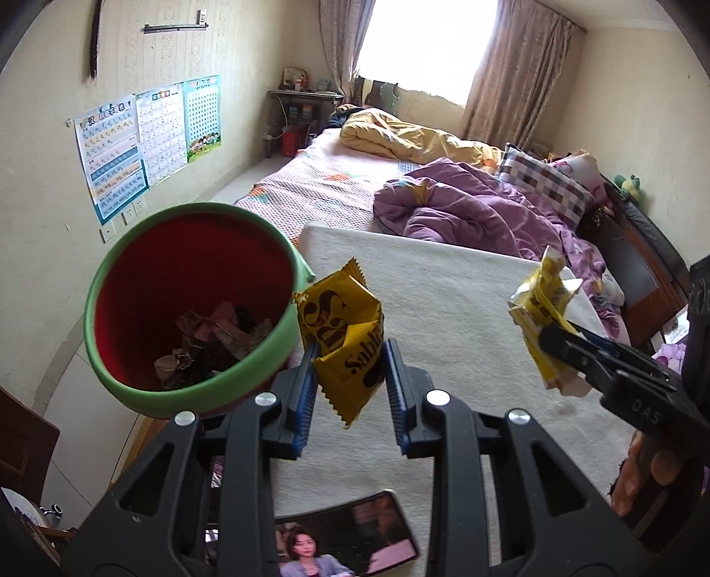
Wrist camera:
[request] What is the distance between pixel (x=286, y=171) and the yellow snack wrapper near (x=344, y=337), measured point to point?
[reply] Approximately 128.8cm.
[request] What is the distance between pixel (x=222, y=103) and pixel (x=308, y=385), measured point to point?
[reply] Approximately 213.8cm.
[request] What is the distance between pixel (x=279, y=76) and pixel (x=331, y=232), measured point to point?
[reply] Approximately 264.7cm.
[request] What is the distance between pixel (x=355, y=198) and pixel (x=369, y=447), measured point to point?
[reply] Approximately 106.6cm.
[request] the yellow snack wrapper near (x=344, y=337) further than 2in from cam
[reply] Yes.
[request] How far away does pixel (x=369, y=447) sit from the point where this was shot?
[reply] I'd estimate 19.1cm.
